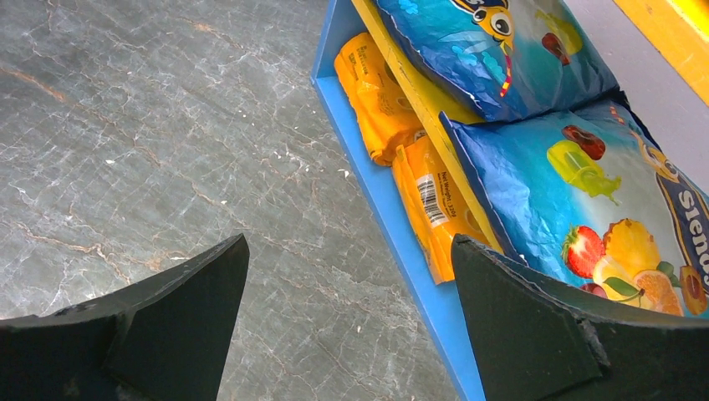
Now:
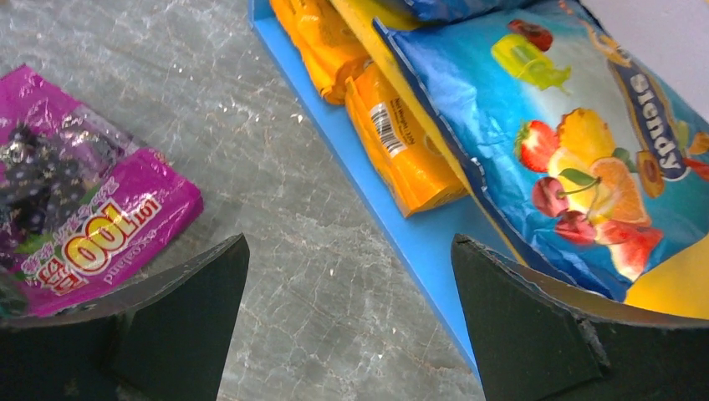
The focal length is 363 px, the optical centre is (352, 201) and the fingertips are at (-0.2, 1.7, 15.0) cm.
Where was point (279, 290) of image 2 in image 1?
[307, 340]
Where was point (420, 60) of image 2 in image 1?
[480, 155]
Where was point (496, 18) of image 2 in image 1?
[552, 122]
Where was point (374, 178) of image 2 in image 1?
[412, 241]
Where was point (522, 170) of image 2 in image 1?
[567, 273]
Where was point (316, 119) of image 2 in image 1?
[362, 176]
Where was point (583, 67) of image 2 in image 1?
[632, 178]
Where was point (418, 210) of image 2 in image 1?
[451, 281]
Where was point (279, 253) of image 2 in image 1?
[312, 303]
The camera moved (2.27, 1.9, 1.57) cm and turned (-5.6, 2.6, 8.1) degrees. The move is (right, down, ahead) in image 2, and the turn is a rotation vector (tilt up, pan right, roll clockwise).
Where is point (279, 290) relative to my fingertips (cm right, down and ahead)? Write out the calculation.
Match in image 1: (307, 340)
Lens distortion: small
With the camera's turn undone = (307, 340) rotated by (5.6, -2.6, -8.1) degrees = (309, 307)
Shift in x = 309 - 279 = 30 px
Pixels from centre = 309 - 352 = -43 px
Depth = (focal length * move right - pixels from centre * move ahead) / shift = (363 * 2.27 - (-43) * 1.57) / 30 = (824.01 - (-67.51)) / 30 = 891.52 / 30 = 29.7 cm
Right of the camera = (x - centre x) * depth / focal length = (279 - 352) * 29.7 / 363 = -6.0 cm
Down from the camera = (y - centre y) * depth / focal length = (290 - 201) * 29.7 / 363 = 7.3 cm
Offset = (right, down, depth) - fingertips = (-6.0, 7.3, 29.7) - (-0.2, 1.7, 15.0) = (-5.8, 5.6, 14.7) cm
Would closing now pinch that exact spot? no
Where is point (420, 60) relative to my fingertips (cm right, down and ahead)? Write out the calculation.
Match in image 1: (480, 155)
Lens distortion: small
With the camera's turn undone = (480, 155) rotated by (5.6, -2.6, -8.1) degrees = (454, 103)
Shift in y = 103 - 60 = 43 px
Pixels from centre = 103 - 201 = -98 px
Depth = (focal length * move down - pixels from centre * move ahead) / shift = (363 * 1.9 - (-98) * 1.57) / 43 = (689.7 - (-153.86)) / 43 = 843.56 / 43 = 19.6 cm
Right of the camera = (x - centre x) * depth / focal length = (420 - 352) * 19.6 / 363 = 3.7 cm
Down from the camera = (y - centre y) * depth / focal length = (60 - 201) * 19.6 / 363 = -7.6 cm
Offset = (right, down, depth) - fingertips = (3.7, -7.6, 19.6) - (-0.2, 1.7, 15.0) = (3.9, -9.3, 4.6) cm
Would closing now pinch that exact spot? no
